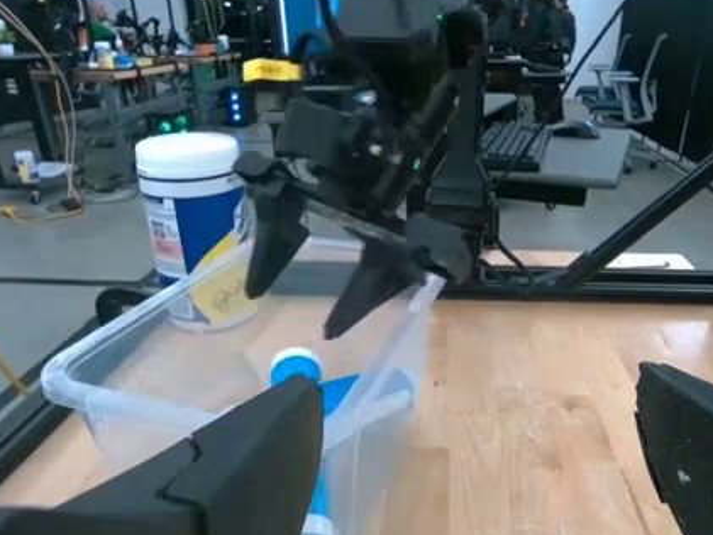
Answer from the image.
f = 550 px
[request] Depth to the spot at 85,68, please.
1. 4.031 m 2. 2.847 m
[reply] 1
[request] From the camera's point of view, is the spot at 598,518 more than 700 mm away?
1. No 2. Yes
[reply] 1
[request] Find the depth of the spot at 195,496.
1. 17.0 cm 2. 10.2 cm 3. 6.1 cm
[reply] 3
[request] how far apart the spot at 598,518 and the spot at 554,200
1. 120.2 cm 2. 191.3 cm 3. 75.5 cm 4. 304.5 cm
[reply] 3
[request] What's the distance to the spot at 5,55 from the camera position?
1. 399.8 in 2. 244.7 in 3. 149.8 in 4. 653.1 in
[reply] 3
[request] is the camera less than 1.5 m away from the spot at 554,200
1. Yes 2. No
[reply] 1
